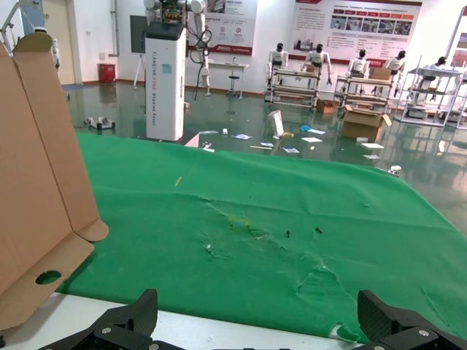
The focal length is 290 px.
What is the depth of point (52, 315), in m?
0.296
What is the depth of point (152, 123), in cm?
254.5
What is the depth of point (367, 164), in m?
3.375
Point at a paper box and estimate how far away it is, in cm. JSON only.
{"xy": [362, 123], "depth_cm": 431.9}
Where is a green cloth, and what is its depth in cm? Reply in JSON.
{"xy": [198, 219], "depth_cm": 49.1}
